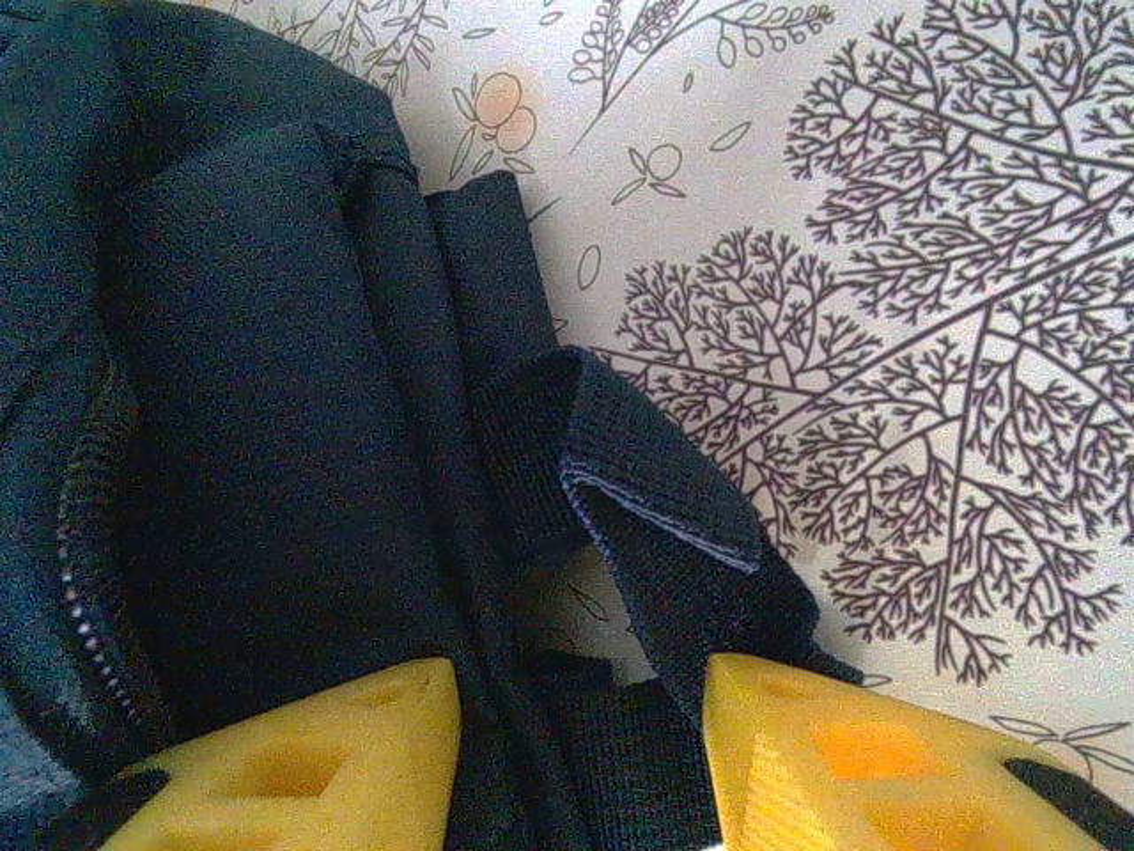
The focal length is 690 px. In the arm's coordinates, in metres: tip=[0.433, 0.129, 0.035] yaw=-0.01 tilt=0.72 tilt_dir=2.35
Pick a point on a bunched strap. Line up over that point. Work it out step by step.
Bunched strap: at (638, 481)
Going straight down, the gripper lands at: (634, 658)
Gap right in the image ≈ 0.009 m
Gap up in the image ≈ 0.027 m
Image right, in the arm's axes = (cos(yaw), sin(yaw)) = (cos(-0.01), sin(-0.01)) = (1.000, -0.010)
Image up, in the arm's axes = (-sin(yaw), cos(yaw)) = (0.010, 1.000)
Move = gap right × image right + gap up × image up = 0.009 × (1.000, -0.010) + 0.027 × (0.010, 1.000) = (0.009, 0.027) m
Goal = tip + move = (0.433, 0.129) + (0.009, 0.027) = (0.442, 0.156) m
Length of the move = √(0.009² + 0.027²) = 0.028 m
Lined up before moving (within 0.02 m)? 0.028 ≥ 0.02, so no
